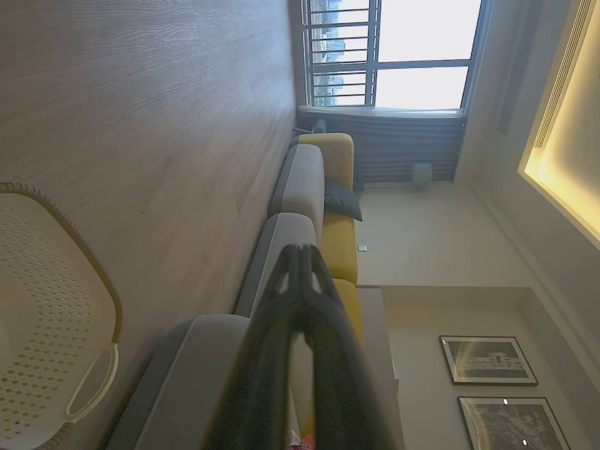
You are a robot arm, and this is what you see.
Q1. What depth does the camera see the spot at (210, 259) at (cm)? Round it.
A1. Somewhere near 122cm.

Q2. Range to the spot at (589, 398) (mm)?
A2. That's 1995mm.

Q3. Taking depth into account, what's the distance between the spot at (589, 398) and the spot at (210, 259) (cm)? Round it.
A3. approx 269cm

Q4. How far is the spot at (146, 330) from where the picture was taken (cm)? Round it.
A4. Estimated at 82cm.

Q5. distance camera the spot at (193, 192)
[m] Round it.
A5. 1.08m from the camera.

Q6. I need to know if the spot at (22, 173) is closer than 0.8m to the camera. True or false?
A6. True

